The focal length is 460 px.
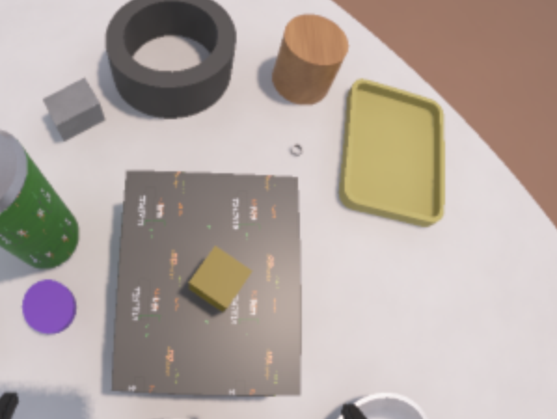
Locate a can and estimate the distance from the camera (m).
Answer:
(8, 198), 0.195 m

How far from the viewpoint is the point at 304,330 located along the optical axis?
1.103 ft

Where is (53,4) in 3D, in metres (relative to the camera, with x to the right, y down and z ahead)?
(-0.216, -0.210, 0.389)

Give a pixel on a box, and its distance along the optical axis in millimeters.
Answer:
(177, 319), 263 millimeters

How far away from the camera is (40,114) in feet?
1.146

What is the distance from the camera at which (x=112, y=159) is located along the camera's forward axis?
349mm

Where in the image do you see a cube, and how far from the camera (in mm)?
[218, 278], 250 mm

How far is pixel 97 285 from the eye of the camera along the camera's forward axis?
316mm

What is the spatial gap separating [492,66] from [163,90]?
1.537 metres

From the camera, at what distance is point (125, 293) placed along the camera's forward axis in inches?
10.28

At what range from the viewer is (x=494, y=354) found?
361 mm

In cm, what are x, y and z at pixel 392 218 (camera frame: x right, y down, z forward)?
(9.5, 0.7, 37.7)

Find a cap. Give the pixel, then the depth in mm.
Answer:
[49, 306], 293 mm

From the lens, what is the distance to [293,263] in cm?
28.8

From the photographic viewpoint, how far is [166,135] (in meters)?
0.364
